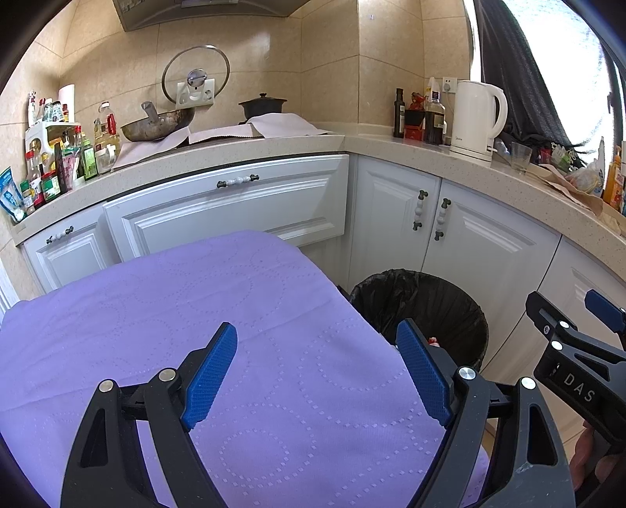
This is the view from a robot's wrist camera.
Between the purple tablecloth @ [195, 305] and the wok @ [156, 125], the greater distance from the camera belongs to the wok.
As the crow flies, the wok @ [156, 125] to the purple tablecloth @ [195, 305] is 0.686 meters.
The spot at [276, 424] lies at roughly 0.176 meters from the camera.
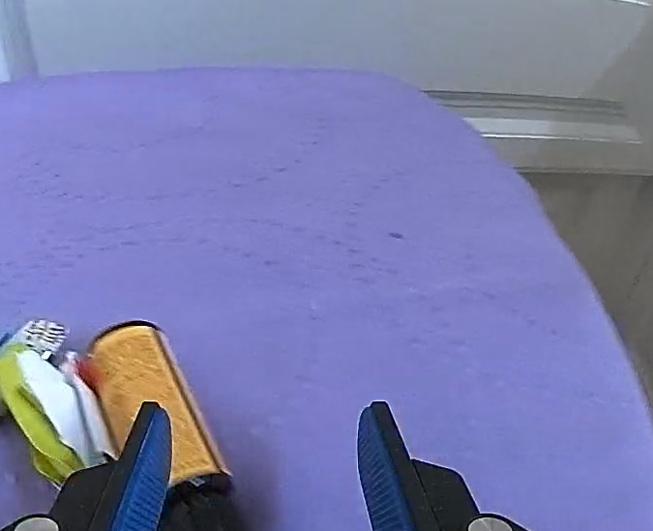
Between the yellow-green wrapper @ [34, 414] and the spot at [352, 369], the greater distance from the camera belongs to the spot at [352, 369].
As the crow flies, the spot at [498, 31] to the purple tablecloth @ [264, 227] is 0.395 meters.
The purple tablecloth @ [264, 227] lies at roughly 0.219 meters from the camera.
